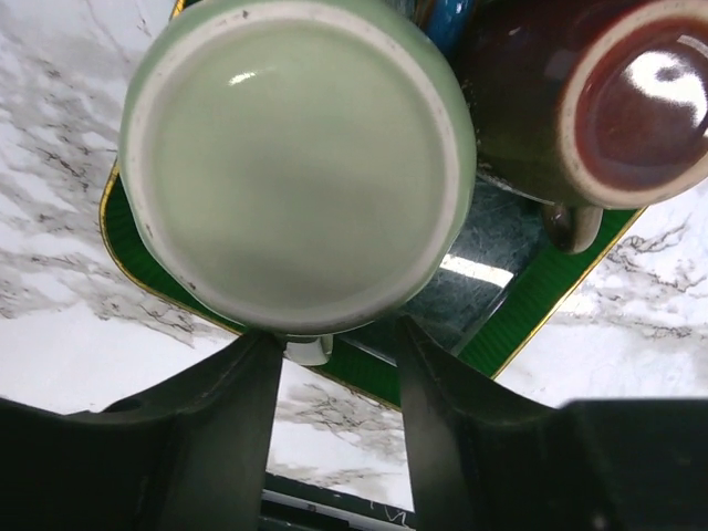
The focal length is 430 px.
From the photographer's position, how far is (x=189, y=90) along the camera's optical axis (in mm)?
94

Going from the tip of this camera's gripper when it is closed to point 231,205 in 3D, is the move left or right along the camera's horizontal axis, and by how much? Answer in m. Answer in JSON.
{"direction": "left", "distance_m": 0.024}

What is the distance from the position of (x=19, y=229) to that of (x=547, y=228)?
0.23 meters

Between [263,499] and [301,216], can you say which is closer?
[301,216]

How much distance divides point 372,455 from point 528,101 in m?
0.21

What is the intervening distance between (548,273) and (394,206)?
118 mm

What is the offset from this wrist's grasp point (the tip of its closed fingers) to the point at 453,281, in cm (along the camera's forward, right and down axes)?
(5.4, 5.1, -1.4)

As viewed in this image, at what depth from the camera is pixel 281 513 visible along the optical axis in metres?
0.27

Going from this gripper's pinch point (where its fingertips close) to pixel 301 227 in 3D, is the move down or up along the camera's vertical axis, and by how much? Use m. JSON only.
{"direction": "up", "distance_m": 0.029}

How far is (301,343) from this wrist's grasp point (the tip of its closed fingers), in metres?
0.01

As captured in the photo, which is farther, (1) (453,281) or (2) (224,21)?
(1) (453,281)

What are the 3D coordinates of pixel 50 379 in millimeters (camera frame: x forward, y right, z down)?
(226, -162, 58)

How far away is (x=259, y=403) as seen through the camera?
0.12m

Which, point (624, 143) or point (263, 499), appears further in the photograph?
point (263, 499)

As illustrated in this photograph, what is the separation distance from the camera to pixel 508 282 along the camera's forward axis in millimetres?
204

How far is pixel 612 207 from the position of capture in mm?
100

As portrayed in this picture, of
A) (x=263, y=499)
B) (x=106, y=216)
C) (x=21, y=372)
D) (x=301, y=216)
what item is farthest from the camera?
(x=263, y=499)

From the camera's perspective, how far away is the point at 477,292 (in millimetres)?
206

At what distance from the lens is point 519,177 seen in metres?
0.12

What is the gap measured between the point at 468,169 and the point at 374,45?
3.5cm

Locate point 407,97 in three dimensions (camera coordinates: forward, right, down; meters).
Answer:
(0.095, 0.011, -0.038)

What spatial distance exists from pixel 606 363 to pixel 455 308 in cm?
9.2

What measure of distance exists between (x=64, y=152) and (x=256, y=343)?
5.27 inches

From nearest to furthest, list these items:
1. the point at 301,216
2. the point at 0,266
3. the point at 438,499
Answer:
the point at 438,499
the point at 301,216
the point at 0,266

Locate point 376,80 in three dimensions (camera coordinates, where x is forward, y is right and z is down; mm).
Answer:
(94, 4, -41)

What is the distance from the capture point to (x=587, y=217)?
5.63 inches

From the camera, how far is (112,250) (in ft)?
0.56
